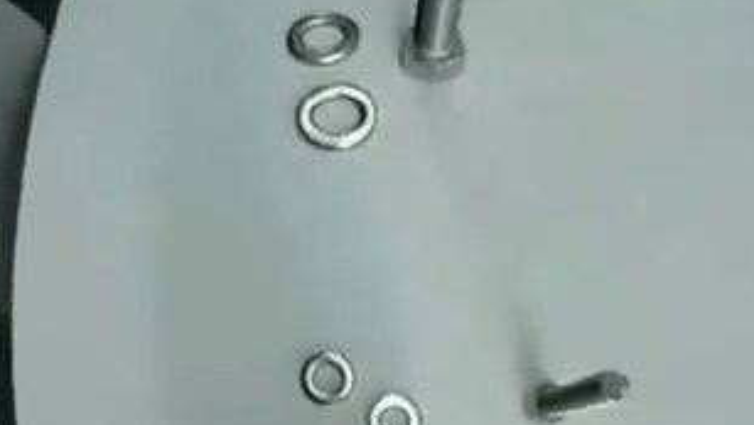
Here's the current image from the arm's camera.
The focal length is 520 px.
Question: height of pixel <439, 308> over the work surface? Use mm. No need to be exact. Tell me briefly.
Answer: Its height is 0 mm.

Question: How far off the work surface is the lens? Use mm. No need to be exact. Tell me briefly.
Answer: The camera is at 193 mm.

